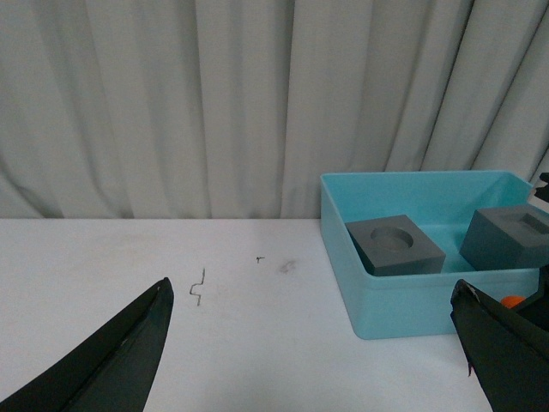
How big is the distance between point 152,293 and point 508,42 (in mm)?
538

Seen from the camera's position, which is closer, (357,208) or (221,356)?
(221,356)

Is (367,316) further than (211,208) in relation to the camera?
No

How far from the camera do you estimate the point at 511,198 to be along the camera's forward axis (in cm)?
53.8

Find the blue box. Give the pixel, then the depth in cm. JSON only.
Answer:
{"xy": [369, 300], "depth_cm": 35.0}

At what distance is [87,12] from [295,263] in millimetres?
419

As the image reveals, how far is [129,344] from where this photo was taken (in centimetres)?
7.5

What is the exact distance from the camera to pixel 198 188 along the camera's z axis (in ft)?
1.850

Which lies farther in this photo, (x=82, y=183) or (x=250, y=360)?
(x=82, y=183)

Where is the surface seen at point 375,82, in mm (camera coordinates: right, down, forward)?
(142, -181, 480)

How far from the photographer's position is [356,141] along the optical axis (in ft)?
1.743

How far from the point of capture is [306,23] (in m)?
0.412

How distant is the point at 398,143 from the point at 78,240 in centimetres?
52.5

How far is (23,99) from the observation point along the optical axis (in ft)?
1.505

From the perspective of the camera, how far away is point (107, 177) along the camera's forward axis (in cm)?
55.2

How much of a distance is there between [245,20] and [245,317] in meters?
0.363

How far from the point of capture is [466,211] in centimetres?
58.0

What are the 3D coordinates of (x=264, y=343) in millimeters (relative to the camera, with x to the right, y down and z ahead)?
(-11, 150, 386)
